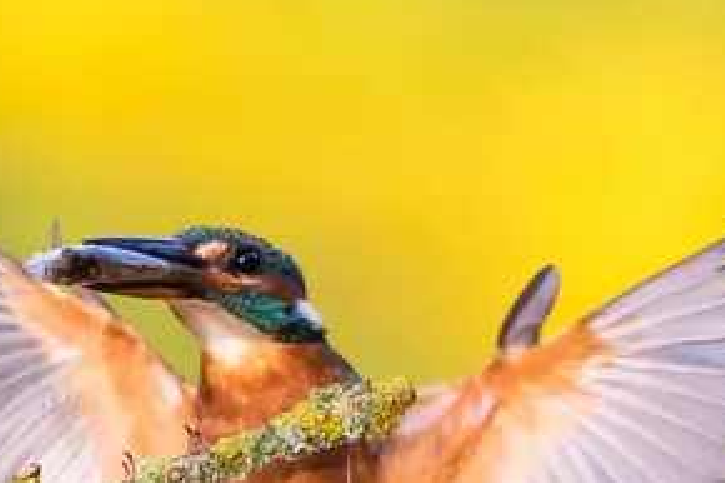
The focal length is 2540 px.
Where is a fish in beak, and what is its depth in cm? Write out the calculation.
Position in the image: (128, 269)
Edges: (28, 261), (216, 279)
Size in the image = sqrt((216 - 28)**2 + (279 - 261)**2) = 189 px
Actual size ~ 4.4 cm
Depth = focal length * actual size / size in the image = 2540 * 4.4 / 189 = 59.1 cm
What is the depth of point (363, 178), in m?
0.858
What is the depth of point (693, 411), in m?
0.629
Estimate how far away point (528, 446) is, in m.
0.643
